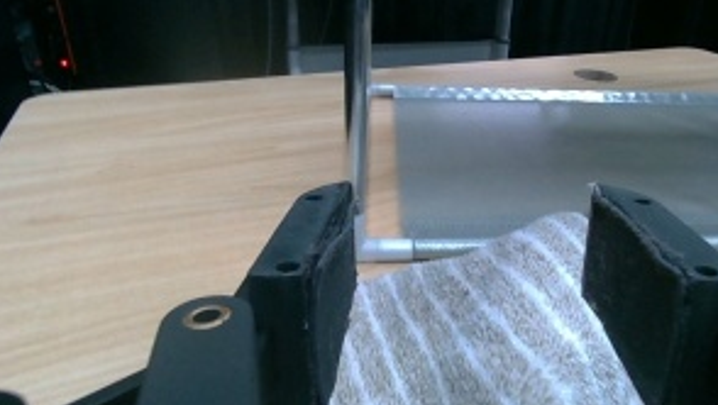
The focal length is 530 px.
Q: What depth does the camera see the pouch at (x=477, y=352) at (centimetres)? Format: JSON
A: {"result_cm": 18.5}
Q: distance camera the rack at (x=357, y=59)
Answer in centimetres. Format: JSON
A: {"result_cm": 22.1}
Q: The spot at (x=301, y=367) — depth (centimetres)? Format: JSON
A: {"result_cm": 7.8}
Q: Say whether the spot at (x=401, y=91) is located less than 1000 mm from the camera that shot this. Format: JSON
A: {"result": true}
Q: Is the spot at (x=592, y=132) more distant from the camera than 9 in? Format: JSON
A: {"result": true}
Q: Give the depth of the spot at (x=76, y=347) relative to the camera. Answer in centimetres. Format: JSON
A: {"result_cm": 22.2}
